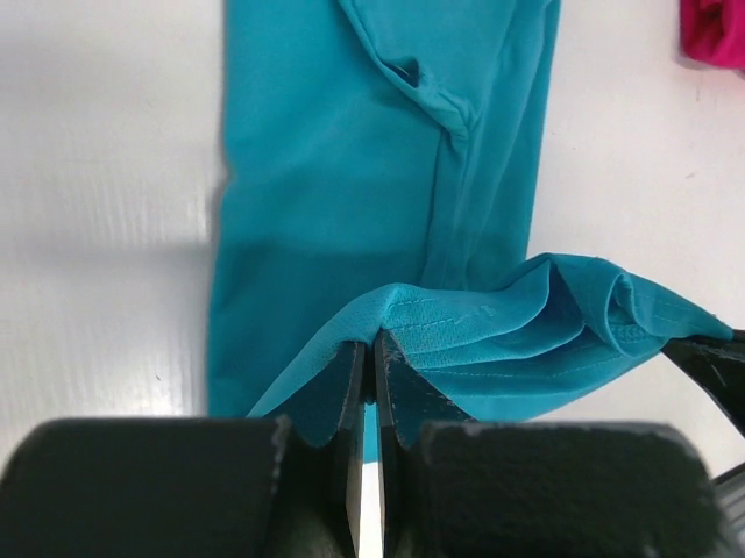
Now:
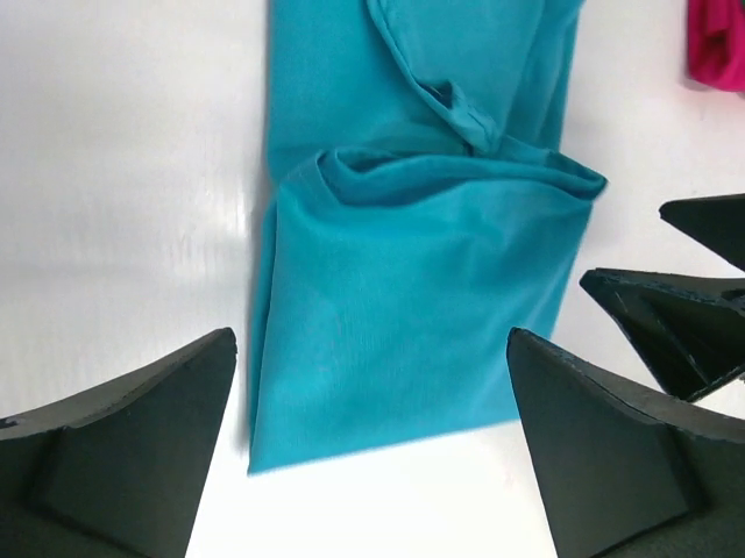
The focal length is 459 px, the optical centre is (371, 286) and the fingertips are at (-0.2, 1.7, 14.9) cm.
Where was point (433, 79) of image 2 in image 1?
[400, 58]
